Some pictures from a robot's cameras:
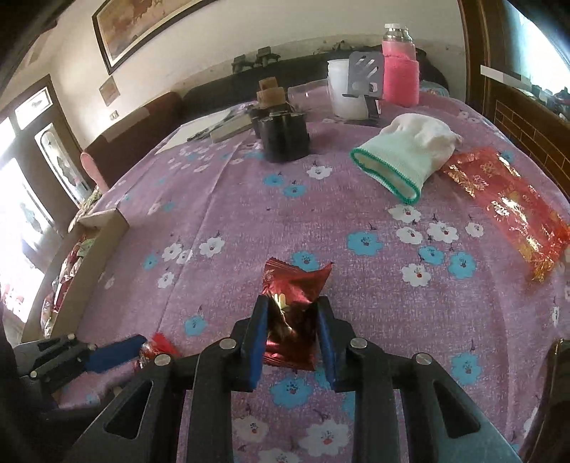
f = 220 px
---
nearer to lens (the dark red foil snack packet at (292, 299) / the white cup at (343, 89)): dark red foil snack packet
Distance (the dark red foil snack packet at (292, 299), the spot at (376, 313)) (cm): 5
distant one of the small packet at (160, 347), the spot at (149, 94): spot at (149, 94)
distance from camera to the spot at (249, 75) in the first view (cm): 109
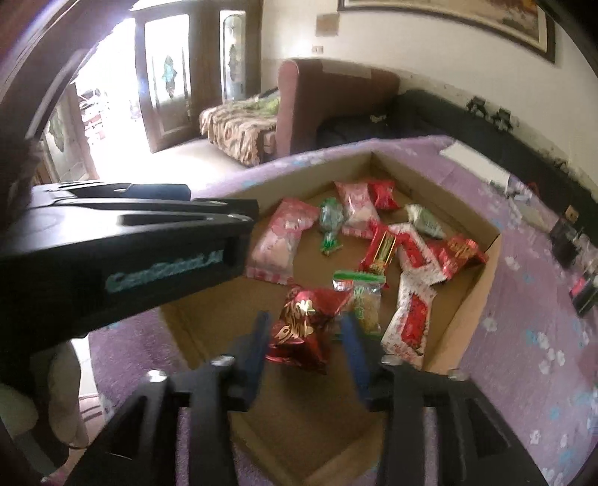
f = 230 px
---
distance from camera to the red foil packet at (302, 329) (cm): 12
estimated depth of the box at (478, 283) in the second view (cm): 16
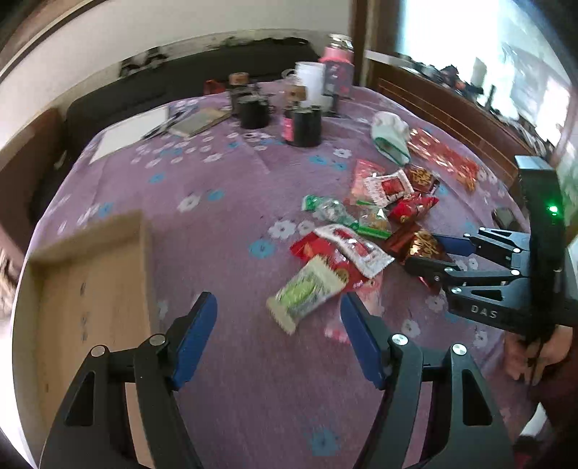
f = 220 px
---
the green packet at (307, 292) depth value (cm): 15
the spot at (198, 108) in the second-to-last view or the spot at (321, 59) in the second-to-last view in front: spot at (321, 59) in the second-to-last view
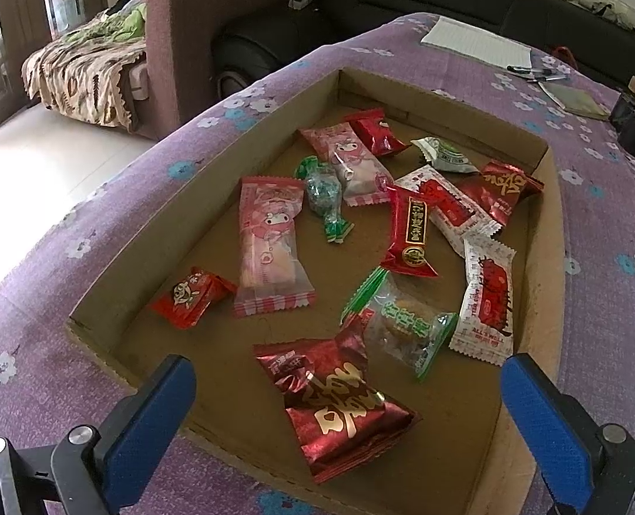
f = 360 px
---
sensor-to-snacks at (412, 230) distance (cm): 19
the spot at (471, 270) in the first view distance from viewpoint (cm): 12
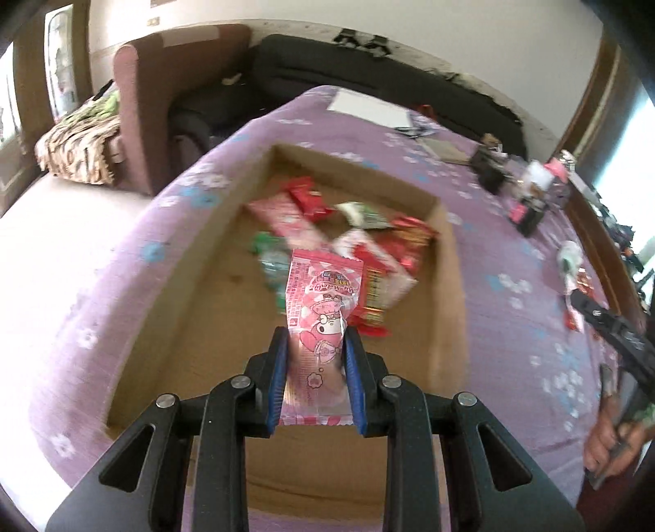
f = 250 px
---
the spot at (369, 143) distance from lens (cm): 37
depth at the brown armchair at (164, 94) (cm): 81
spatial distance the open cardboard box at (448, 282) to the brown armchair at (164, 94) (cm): 131
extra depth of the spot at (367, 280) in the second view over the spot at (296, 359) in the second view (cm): 4
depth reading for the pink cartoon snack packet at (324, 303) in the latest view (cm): 13
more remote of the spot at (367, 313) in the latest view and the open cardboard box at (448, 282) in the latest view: open cardboard box at (448, 282) in the latest view
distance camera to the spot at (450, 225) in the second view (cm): 24
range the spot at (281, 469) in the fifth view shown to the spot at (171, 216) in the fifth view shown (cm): 22
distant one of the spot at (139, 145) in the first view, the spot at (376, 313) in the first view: spot at (139, 145) in the first view
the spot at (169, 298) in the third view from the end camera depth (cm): 17
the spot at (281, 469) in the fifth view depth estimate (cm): 12
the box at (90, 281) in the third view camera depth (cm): 16
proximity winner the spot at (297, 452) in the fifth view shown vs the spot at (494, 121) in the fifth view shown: spot at (297, 452) in the fifth view shown
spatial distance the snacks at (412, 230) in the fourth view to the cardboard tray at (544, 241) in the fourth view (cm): 9
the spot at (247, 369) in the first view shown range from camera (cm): 7
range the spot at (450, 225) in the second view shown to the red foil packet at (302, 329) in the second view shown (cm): 22
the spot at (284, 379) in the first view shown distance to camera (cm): 11
